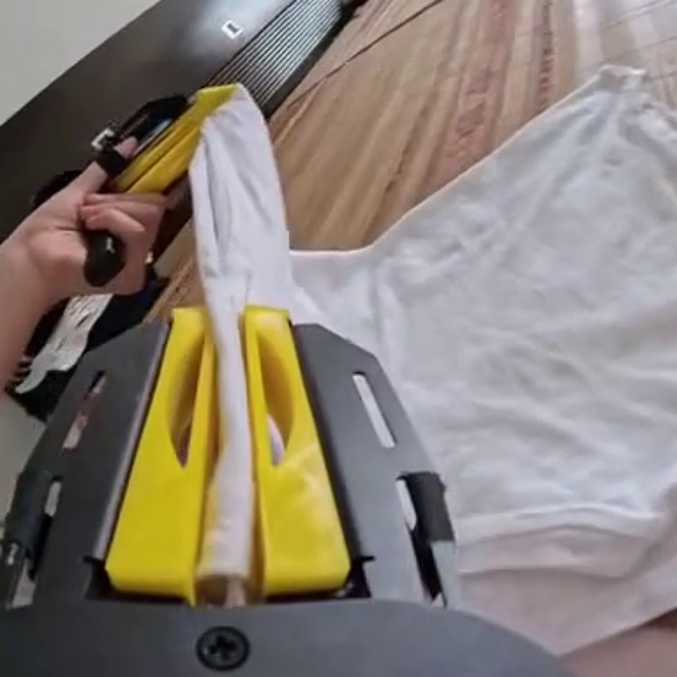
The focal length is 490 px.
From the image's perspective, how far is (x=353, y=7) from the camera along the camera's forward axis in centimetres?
245.6

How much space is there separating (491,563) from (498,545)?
0.037 feet

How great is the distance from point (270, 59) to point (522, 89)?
1.825 meters

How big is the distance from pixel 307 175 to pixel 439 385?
68.0 cm

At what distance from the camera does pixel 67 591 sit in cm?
5.4

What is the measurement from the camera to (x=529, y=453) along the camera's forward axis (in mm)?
289

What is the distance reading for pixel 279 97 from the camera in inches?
79.32

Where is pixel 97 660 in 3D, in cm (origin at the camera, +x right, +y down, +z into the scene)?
(-2.4, 3.6, 4.4)

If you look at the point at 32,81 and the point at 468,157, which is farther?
the point at 32,81

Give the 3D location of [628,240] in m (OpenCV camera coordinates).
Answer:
(0.206, -0.059, 0.320)

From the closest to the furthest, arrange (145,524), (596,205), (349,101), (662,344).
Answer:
(145,524) < (662,344) < (596,205) < (349,101)

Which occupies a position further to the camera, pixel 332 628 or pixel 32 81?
pixel 32 81

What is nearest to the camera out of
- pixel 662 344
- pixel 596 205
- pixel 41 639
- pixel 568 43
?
pixel 41 639

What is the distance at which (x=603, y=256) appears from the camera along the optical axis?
32.9 cm

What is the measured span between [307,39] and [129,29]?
36.63 inches

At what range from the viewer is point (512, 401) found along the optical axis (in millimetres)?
320

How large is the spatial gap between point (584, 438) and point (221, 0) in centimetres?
241.7

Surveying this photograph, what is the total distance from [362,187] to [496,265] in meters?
0.385

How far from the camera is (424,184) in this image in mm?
608

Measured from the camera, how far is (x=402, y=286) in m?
0.465

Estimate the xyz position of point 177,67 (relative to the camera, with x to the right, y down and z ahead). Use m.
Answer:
(-0.627, -1.099, 1.744)

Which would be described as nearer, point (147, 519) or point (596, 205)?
point (147, 519)

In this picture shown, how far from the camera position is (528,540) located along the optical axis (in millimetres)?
254
